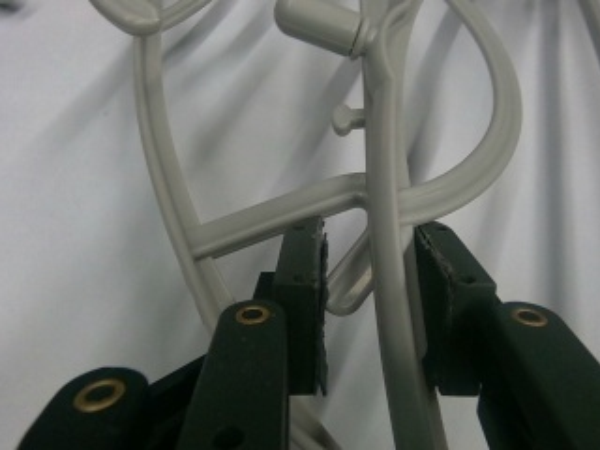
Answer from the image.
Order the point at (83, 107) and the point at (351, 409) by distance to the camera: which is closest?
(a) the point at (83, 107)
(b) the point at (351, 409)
b

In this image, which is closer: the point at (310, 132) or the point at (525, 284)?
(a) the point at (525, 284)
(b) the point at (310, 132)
a

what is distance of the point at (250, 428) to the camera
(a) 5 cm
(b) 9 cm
a

